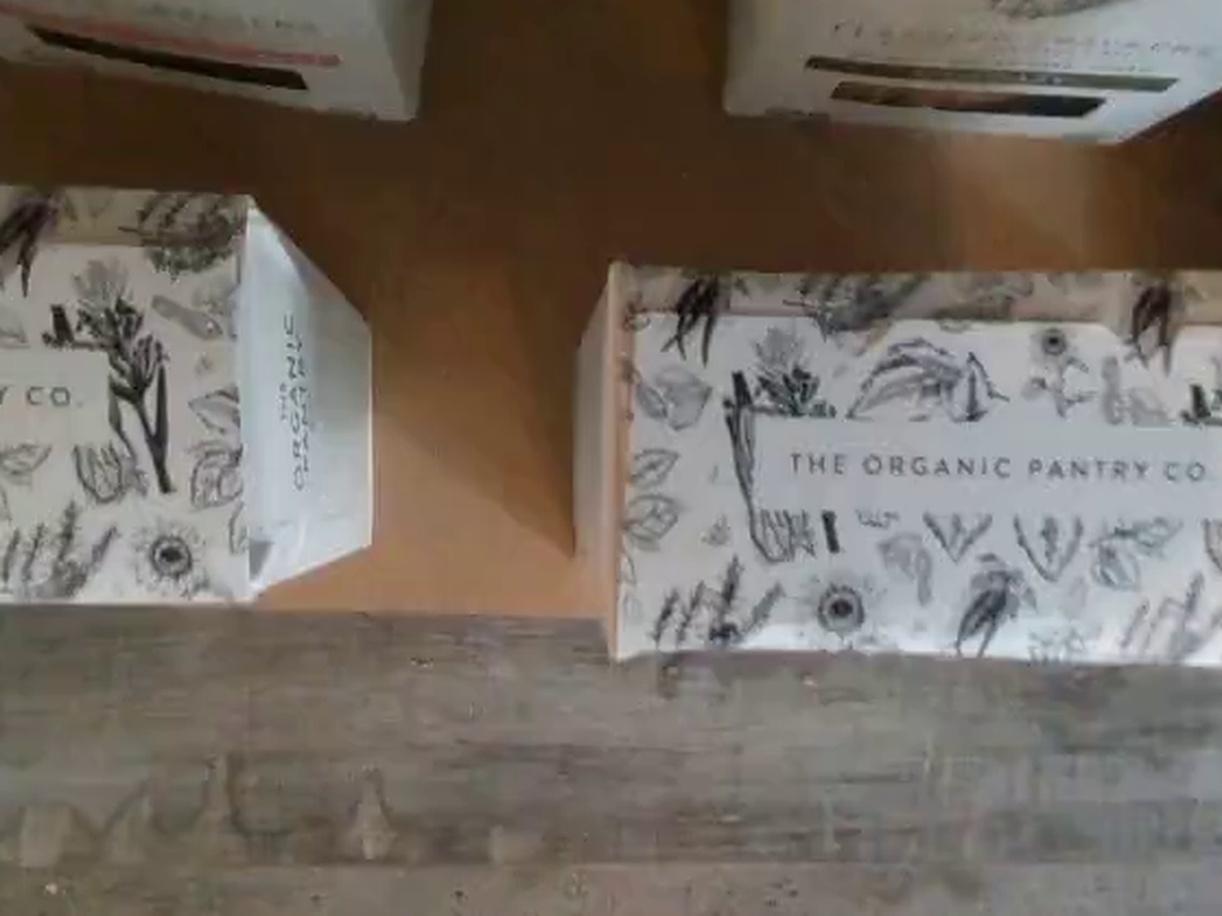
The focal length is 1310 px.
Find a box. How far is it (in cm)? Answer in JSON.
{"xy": [123, 390], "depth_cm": 20.1}
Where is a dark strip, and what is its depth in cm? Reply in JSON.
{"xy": [167, 62], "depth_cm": 34.9}
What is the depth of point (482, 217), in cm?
38.9
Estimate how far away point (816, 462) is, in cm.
20.6
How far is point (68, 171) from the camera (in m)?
0.382
